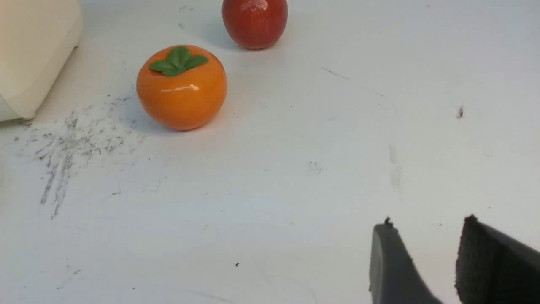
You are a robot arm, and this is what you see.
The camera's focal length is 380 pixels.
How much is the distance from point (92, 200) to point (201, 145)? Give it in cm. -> 10.1 cm
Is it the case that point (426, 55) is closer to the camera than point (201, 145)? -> no
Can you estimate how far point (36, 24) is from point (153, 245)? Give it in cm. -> 27.8 cm
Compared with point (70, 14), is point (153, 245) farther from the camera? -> no
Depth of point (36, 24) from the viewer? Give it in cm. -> 38.9 cm
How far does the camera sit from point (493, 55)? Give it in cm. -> 42.6 cm
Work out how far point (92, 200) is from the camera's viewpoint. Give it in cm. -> 30.9 cm
